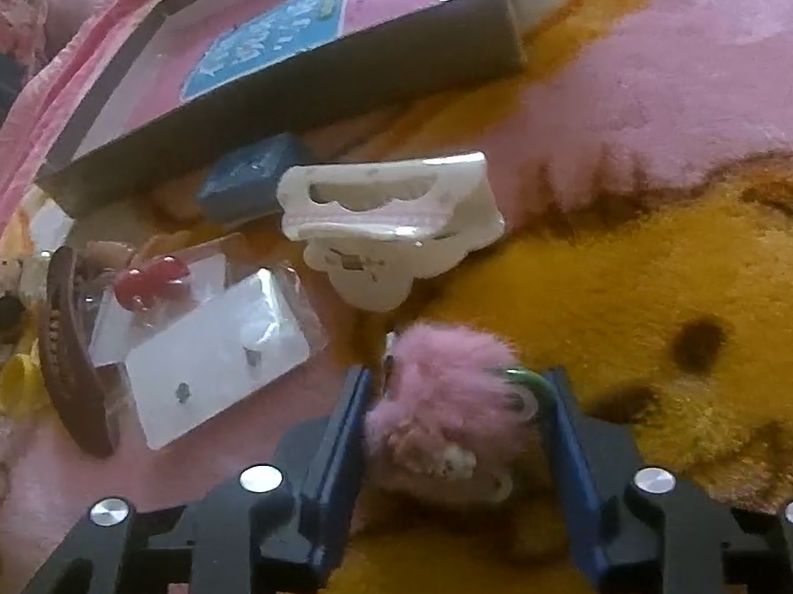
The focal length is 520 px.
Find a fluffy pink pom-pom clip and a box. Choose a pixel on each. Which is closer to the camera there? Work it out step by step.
Fluffy pink pom-pom clip: at (449, 428), depth ≈ 10.3 cm
Box: at (378, 6), depth ≈ 27.0 cm
Depths: 10.3 < 27.0
Answer: fluffy pink pom-pom clip
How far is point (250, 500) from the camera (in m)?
0.07
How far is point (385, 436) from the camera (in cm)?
10.5
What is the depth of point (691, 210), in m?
0.14
